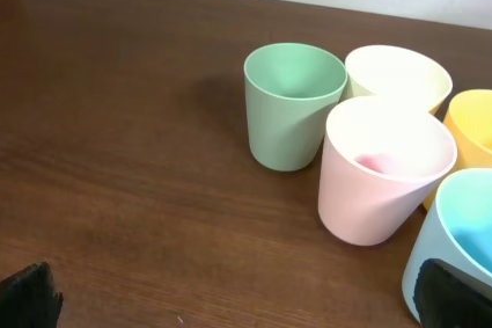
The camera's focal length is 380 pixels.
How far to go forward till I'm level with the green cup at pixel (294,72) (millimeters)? 236 millimeters
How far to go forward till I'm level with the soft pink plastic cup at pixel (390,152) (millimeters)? 171 millimeters
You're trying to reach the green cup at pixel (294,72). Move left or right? right
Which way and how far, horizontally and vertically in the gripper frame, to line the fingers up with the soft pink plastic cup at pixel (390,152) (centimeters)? right: 10.8 centimeters, down: 4.9 centimeters
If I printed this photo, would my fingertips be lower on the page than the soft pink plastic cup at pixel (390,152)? yes
